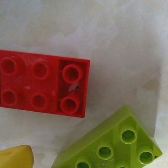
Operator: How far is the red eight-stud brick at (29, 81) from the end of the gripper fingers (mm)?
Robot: 58
